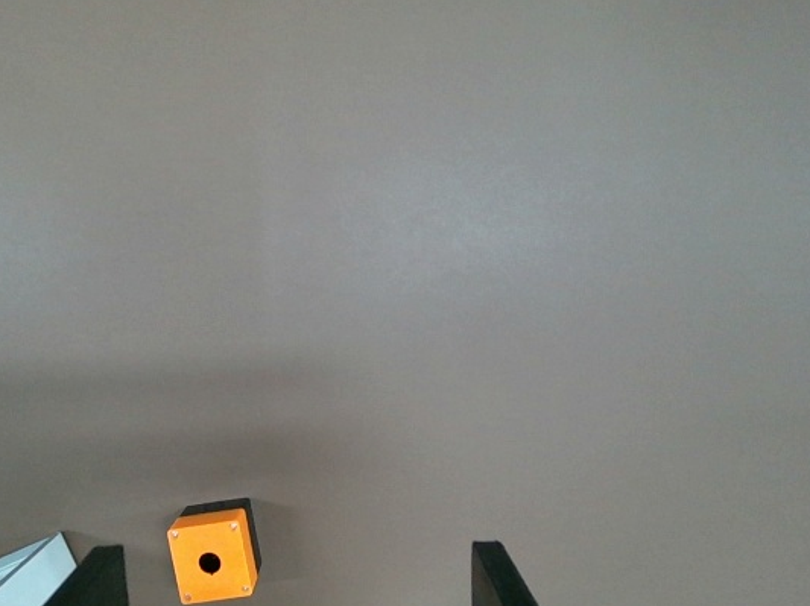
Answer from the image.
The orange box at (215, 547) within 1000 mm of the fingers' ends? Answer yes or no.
Yes.
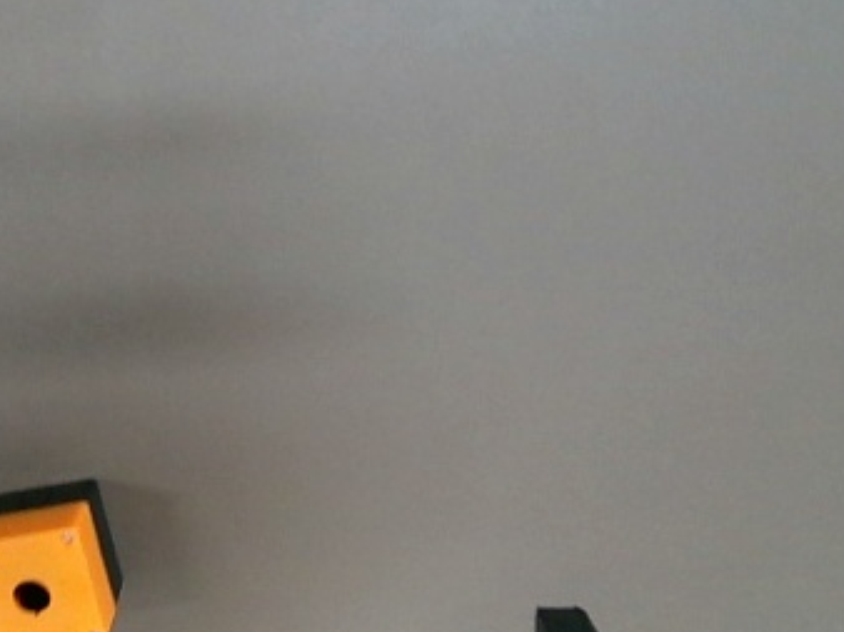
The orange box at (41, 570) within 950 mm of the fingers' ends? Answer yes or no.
Yes.
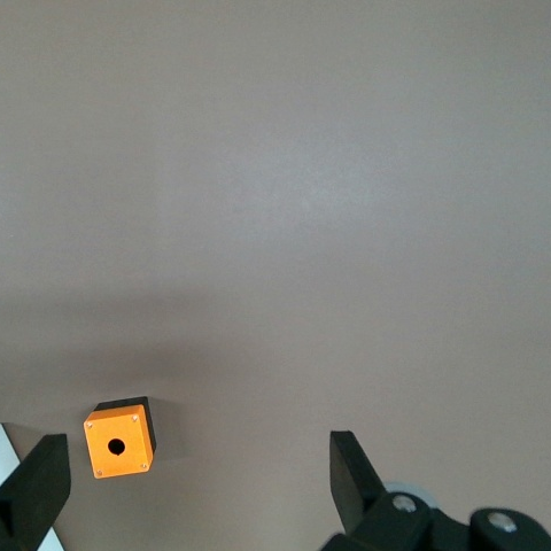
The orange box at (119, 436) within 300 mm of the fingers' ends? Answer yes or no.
No.
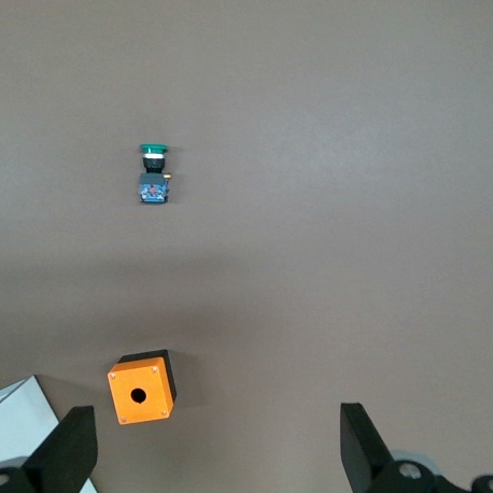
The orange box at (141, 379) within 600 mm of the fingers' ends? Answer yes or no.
Yes.
